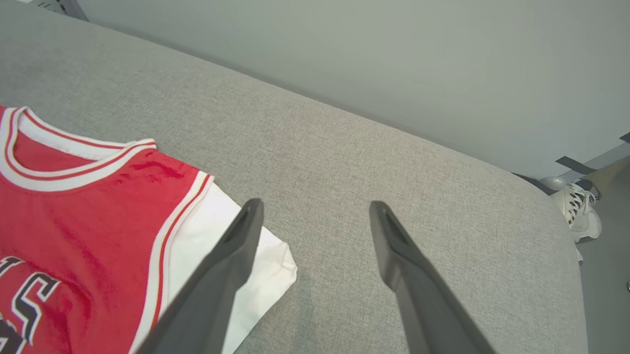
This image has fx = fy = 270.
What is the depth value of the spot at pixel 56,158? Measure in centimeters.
23.7 cm
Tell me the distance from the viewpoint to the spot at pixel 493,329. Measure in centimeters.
24.8 cm
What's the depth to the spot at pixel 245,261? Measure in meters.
0.083 m
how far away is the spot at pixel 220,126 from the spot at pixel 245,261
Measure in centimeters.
24.5 cm
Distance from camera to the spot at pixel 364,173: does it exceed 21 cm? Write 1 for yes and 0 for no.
1
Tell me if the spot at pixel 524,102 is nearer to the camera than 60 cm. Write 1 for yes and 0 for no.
1
